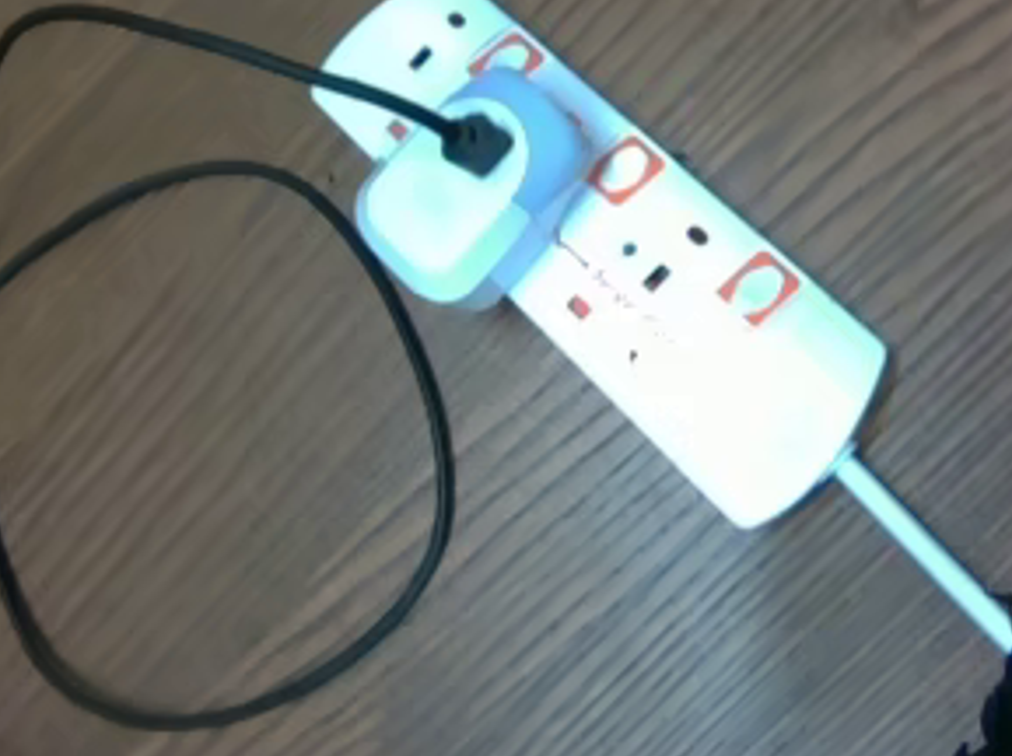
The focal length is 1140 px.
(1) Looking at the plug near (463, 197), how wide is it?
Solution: roughly 6.6 cm
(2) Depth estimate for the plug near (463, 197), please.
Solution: roughly 32.6 cm
